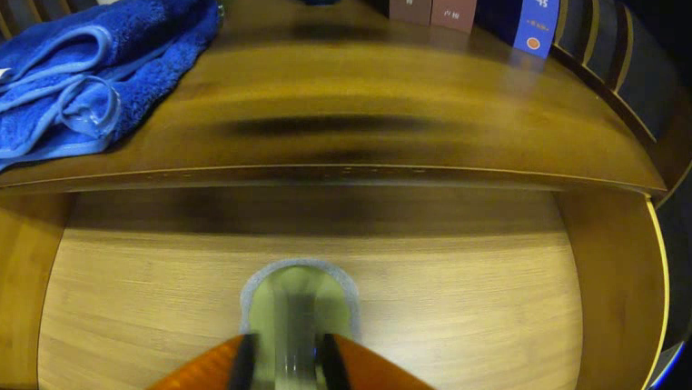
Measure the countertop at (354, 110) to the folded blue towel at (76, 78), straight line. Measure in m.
About 0.13 m.
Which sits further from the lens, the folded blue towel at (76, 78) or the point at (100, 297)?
The point at (100, 297).
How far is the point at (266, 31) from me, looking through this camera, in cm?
About 18 cm.
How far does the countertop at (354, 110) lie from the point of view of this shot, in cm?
About 12 cm.
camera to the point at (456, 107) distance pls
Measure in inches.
About 5 in.
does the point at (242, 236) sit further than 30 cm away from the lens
No.
